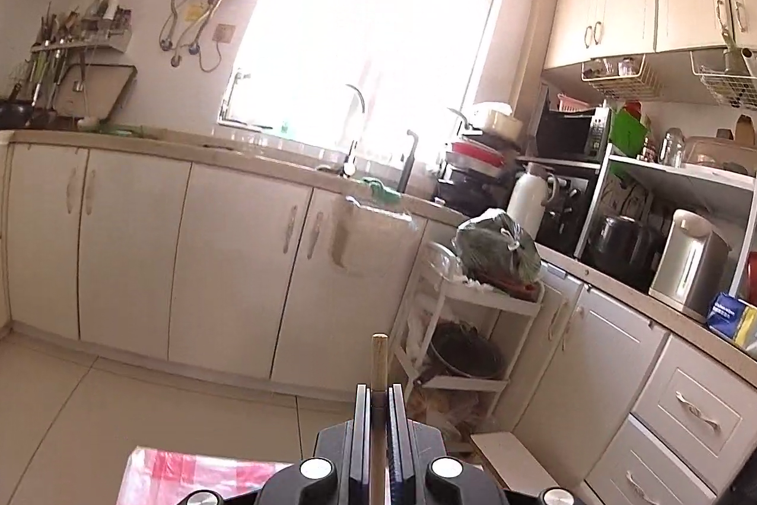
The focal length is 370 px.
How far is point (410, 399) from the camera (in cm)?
110.1
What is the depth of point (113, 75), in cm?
104.4
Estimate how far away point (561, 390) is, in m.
0.948
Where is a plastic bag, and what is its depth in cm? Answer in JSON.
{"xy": [495, 248], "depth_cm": 93.6}
